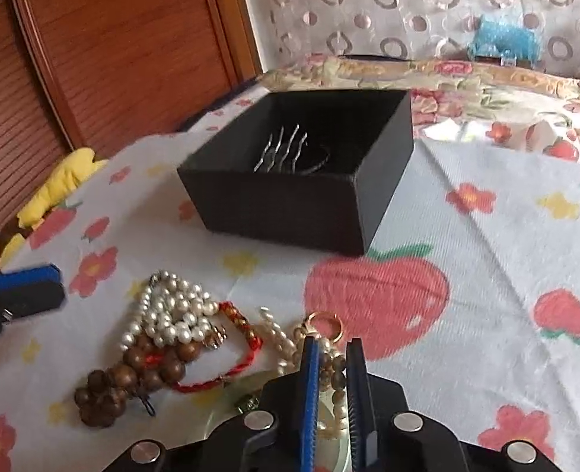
> Where along the depth axis is the surface at <437, 167>, counting from the camera, in centimetres? Reply in plain English.
In camera coordinates, the surface at <437, 167> has a depth of 26.0 centimeters.
> Where along the depth axis is the surface at <187, 176>, counting from the camera, in centimetres? Reply in plain English.
In camera coordinates, the surface at <187, 176> has a depth of 23.3 centimeters.
> Where along the depth axis is the surface at <523, 171>, counting from the camera, in centimetres? Reply in plain English.
In camera coordinates, the surface at <523, 171> has a depth of 23.4 centimeters.
> Where along the depth axis is the surface at <250, 245>, counting from the camera, in centimetres? Reply in plain English.
In camera coordinates, the surface at <250, 245> has a depth of 24.5 centimeters.
> Where along the depth axis is the surface at <308, 13>, counting from the camera, in centimetres? Reply in plain English.
In camera coordinates, the surface at <308, 13> has a depth of 189.8 centimeters.
